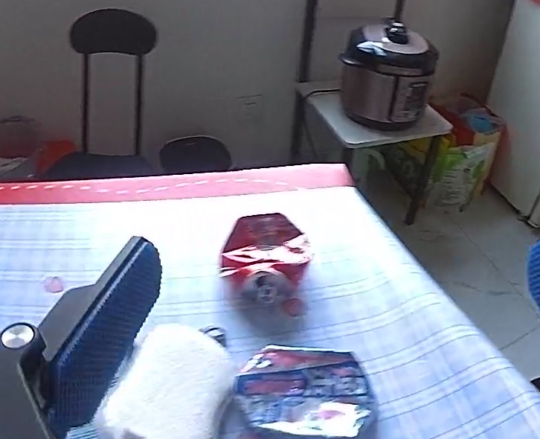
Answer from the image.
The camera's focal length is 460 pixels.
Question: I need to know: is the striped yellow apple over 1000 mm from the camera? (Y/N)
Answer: I don't see the striped yellow apple anywhere in the frame.

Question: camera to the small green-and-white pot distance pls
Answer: I don't see a small green-and-white pot.

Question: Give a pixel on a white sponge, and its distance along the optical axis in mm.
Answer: (x=167, y=404), 346 mm

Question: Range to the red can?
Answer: Around 484 mm.

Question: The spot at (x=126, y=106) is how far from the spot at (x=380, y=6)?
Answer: My estimate is 907 mm.

